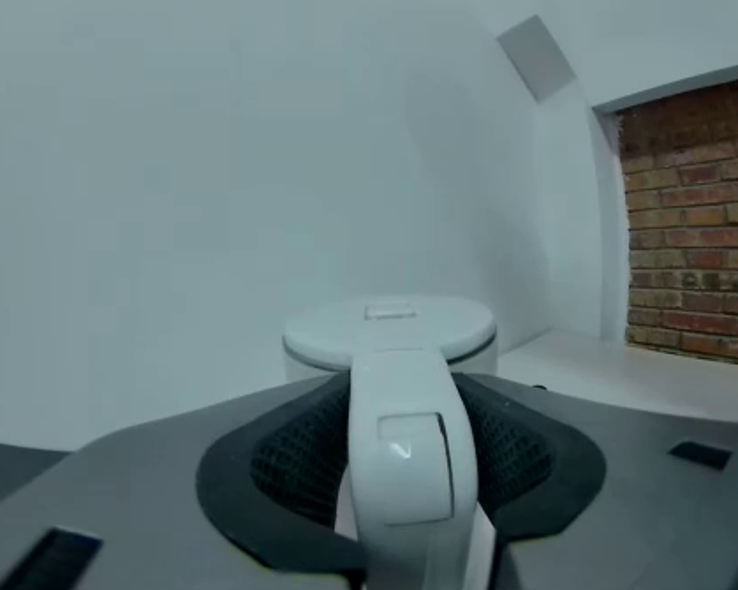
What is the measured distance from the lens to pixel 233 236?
320mm

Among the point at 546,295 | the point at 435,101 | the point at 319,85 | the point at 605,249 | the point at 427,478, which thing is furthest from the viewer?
the point at 546,295

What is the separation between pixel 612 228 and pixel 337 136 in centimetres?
72.0

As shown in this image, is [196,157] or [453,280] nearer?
[196,157]

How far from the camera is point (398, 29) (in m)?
0.36

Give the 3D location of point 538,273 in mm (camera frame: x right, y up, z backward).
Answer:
(434, 43, -607)

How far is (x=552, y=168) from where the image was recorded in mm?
571

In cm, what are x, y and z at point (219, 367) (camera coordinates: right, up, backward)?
(-19.8, -10.0, -33.7)

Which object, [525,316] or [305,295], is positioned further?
[525,316]

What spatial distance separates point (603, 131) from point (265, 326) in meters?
0.94

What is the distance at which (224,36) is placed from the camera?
0.25 m

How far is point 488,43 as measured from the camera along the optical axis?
0.46 metres

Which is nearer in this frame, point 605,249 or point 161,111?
point 161,111

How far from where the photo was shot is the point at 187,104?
0.26 m

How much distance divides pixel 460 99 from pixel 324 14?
0.32m

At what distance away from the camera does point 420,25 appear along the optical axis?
0.37 metres

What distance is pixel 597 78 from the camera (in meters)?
0.40

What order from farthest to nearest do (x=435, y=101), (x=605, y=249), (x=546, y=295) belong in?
(x=546, y=295)
(x=605, y=249)
(x=435, y=101)

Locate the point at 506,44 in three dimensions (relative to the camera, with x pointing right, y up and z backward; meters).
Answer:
(0.359, 0.657, -0.459)

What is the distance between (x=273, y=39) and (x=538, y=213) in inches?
27.30

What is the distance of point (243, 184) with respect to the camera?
31.3 centimetres

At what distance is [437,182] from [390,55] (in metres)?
0.26

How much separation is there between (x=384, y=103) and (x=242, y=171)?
0.855 feet
